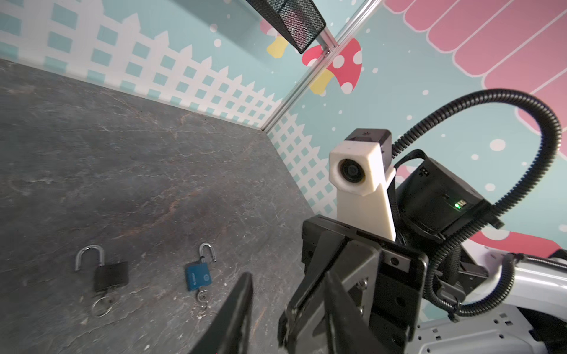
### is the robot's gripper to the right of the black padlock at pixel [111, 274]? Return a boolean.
true

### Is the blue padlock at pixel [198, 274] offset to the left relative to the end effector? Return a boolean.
true

